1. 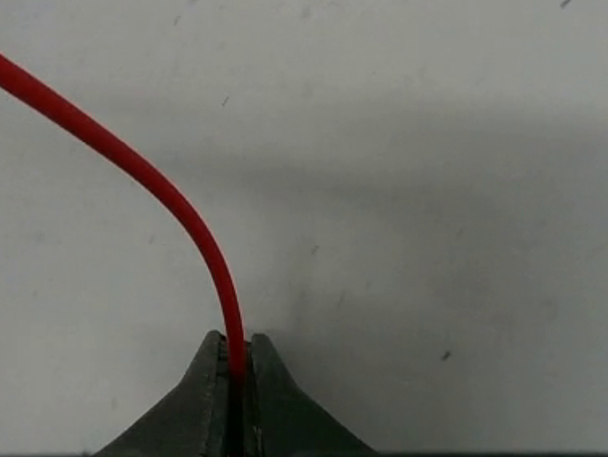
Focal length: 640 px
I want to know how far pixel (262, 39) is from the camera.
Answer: ~15.6 centimeters
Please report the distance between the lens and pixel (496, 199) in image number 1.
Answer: ~12.9 centimeters
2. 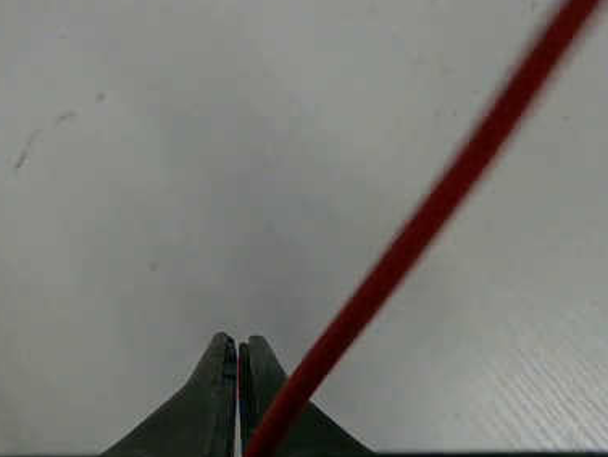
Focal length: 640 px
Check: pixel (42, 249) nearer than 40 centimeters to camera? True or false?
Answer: true
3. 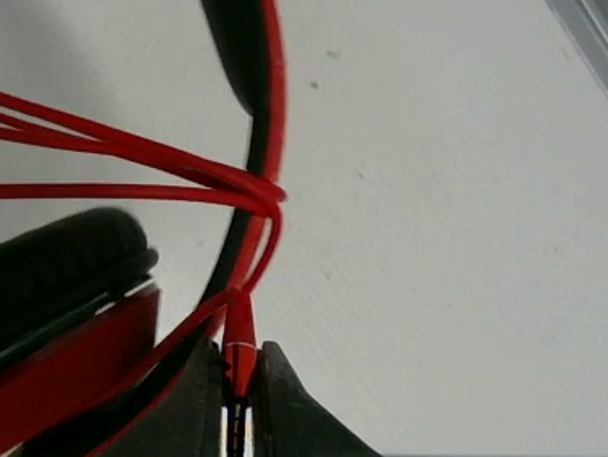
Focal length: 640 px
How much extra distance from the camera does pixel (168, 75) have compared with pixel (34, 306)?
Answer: ~27.7 centimeters
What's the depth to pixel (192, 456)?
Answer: ~7.6 centimeters
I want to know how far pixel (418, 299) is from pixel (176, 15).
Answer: ~25.3 centimeters
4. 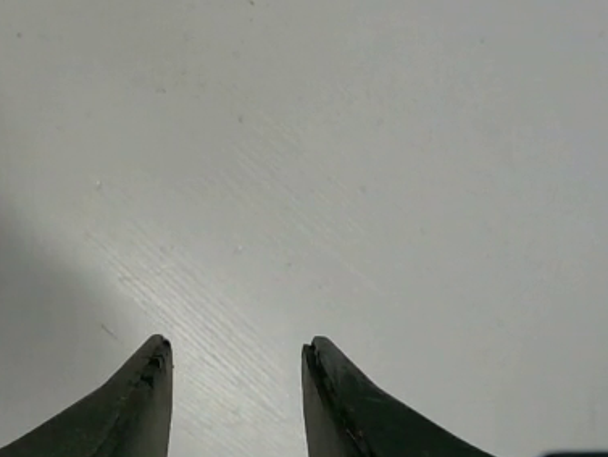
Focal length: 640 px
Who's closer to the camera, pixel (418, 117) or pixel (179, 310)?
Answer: pixel (179, 310)
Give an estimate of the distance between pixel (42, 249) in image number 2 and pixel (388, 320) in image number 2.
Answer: ~17.4 centimeters
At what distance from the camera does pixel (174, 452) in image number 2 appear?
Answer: ~7.7 centimeters
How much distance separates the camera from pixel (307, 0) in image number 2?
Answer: ~30.0 centimeters
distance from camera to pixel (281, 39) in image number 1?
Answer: ~15.4 centimeters
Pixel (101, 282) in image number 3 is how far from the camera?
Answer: ~14.7 centimeters
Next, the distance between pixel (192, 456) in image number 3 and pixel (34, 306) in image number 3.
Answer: ~7.5 centimeters
